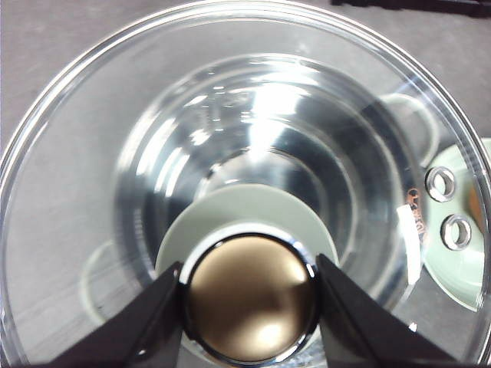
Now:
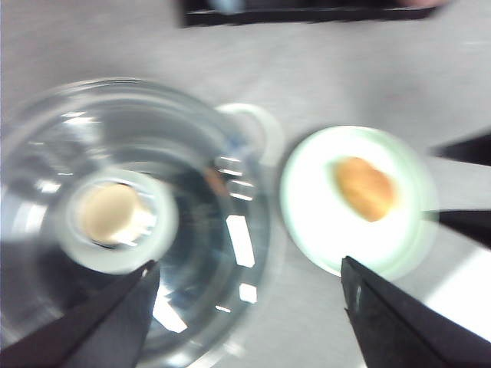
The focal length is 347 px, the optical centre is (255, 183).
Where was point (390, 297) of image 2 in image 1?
on the gripper
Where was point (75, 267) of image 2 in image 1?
hidden
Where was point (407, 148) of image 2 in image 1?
out of view
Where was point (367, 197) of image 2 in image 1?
out of view
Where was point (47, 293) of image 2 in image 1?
hidden
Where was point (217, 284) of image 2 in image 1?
hidden
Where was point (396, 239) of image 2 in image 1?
out of view
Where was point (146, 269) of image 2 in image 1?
on the gripper
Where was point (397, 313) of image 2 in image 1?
on the gripper
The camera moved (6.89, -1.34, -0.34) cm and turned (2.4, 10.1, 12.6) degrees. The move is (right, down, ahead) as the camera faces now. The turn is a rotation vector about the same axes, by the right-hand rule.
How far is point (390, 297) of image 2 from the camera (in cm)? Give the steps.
In image 1: it moves with the camera, so can't triangulate
Estimated depth ≈ 9.6 cm
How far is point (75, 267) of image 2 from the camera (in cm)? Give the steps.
In image 1: hidden, so can't triangulate
Estimated depth ≈ 34.2 cm
